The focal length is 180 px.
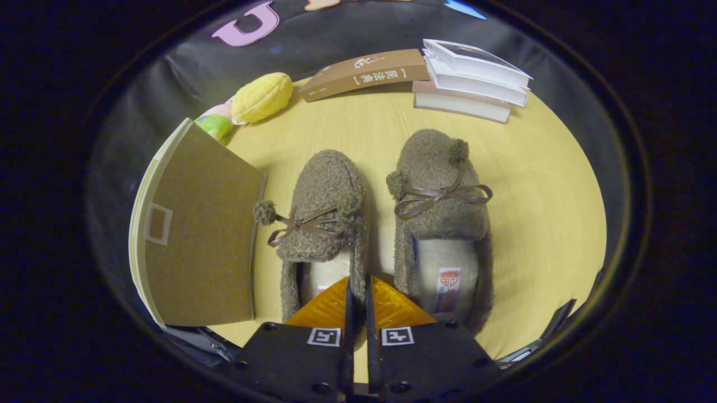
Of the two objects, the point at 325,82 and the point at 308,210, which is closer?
the point at 308,210

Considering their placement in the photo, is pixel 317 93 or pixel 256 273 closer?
pixel 256 273

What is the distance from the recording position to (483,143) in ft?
0.69

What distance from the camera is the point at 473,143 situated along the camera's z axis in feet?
0.71

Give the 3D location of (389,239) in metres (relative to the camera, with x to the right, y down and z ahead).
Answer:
(0.029, 0.038, 0.195)

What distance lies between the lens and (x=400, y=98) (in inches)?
11.22

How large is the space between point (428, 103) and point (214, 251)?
405 millimetres

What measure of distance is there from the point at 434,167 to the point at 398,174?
0.102 ft

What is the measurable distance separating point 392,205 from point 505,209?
0.14m

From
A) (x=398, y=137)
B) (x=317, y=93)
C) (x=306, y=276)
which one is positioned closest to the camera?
(x=306, y=276)

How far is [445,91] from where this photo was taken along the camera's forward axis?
22.1 cm

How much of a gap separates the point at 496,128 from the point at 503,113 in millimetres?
40

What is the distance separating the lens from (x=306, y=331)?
64 millimetres

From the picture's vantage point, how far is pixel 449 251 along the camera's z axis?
0.12m

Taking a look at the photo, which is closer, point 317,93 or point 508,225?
point 508,225

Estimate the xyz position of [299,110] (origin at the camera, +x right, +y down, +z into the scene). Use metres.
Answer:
(-0.144, -0.254, 0.341)

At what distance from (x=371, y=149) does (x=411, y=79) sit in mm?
188

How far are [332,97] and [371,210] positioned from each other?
0.32m

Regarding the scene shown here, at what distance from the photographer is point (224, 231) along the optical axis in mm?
186

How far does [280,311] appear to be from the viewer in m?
0.19

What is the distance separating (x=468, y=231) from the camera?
10.6 cm

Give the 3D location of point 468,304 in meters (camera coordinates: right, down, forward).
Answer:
(0.081, 0.085, 0.106)

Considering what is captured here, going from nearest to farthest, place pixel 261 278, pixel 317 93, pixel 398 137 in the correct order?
pixel 261 278, pixel 398 137, pixel 317 93
